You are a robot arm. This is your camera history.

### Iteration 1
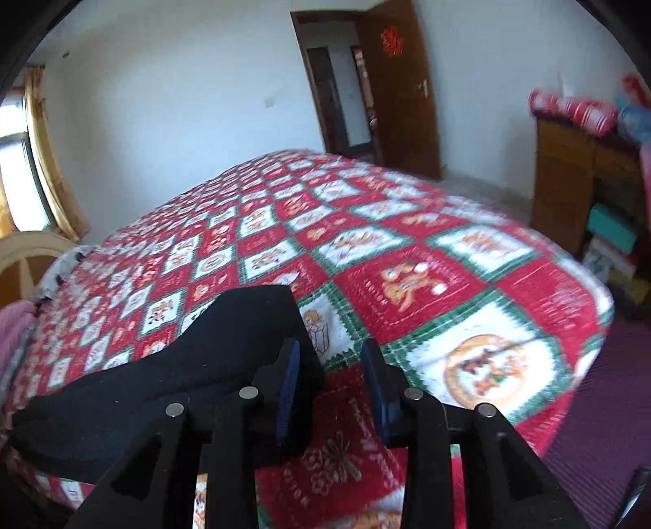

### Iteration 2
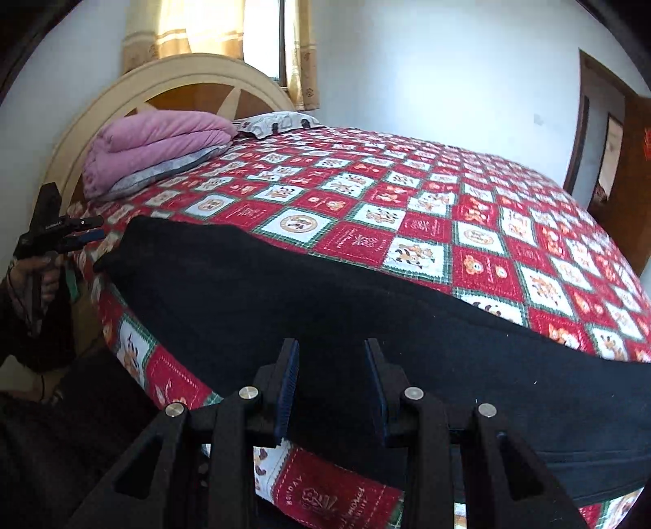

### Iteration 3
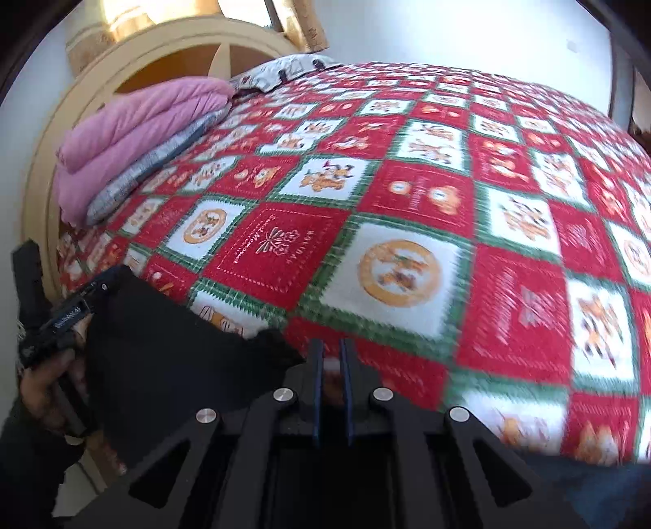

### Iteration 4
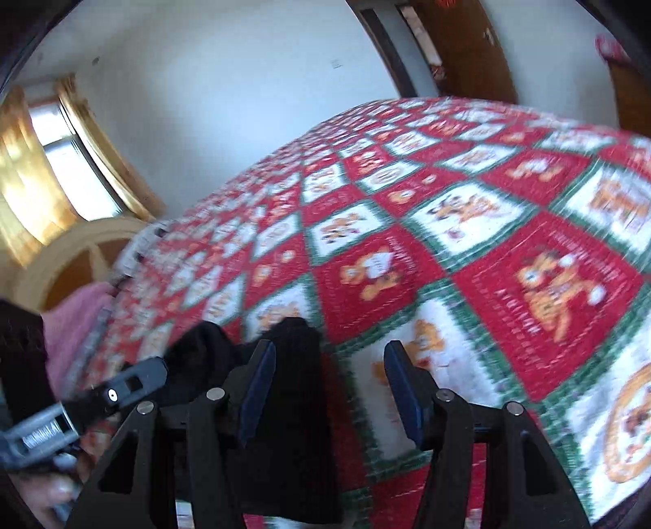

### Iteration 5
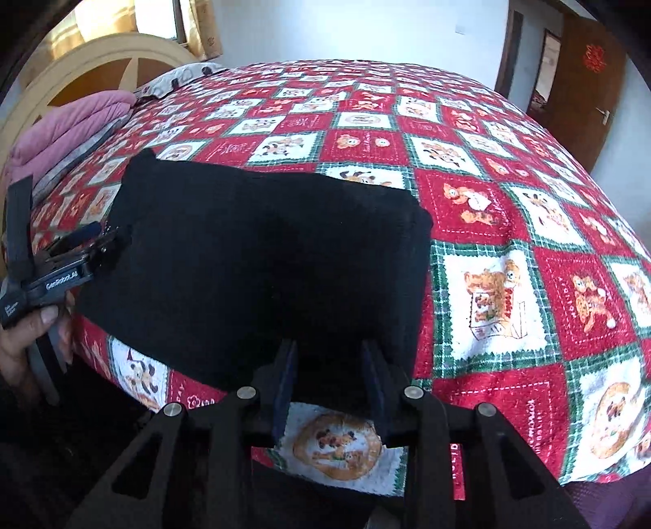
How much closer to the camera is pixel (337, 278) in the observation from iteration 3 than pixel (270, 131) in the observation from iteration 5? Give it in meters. 0.16
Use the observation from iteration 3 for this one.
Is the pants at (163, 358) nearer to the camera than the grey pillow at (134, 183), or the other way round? pants
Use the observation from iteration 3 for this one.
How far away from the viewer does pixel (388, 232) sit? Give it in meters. 0.17
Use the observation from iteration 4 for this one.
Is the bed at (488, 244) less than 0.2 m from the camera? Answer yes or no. yes
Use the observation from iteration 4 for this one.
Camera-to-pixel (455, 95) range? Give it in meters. 2.03
